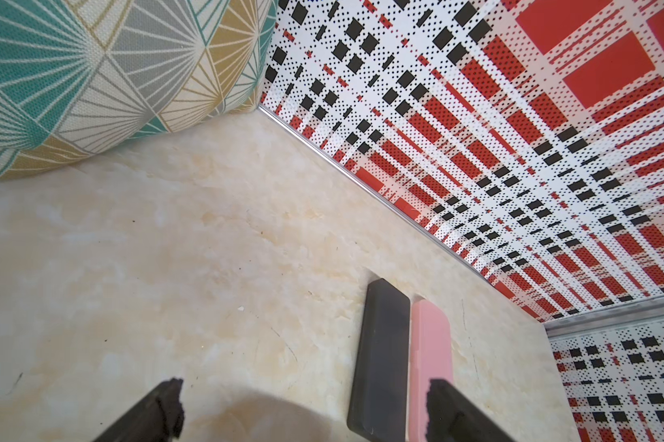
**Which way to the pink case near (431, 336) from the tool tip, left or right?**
Right.

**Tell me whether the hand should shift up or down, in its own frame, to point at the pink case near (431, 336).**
Down.

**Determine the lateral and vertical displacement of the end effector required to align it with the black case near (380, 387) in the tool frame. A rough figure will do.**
4in to the right and 8in down.

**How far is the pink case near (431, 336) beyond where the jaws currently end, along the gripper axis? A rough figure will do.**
10in.

